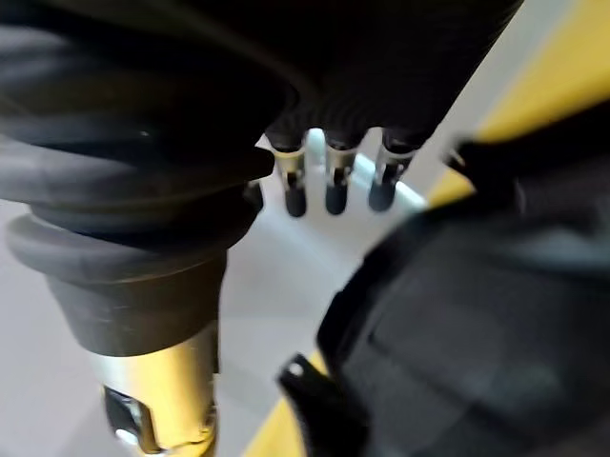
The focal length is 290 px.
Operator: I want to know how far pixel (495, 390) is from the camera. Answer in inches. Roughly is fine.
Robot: It's 6 in away.
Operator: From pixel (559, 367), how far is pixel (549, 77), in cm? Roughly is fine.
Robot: Approximately 17 cm.
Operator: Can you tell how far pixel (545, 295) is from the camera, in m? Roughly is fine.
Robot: Depth: 0.11 m.
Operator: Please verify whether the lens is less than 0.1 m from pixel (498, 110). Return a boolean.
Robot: False
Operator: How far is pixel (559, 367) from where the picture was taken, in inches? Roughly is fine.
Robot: Its depth is about 4 in.
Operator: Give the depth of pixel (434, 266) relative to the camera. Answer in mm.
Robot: Estimated at 223 mm.
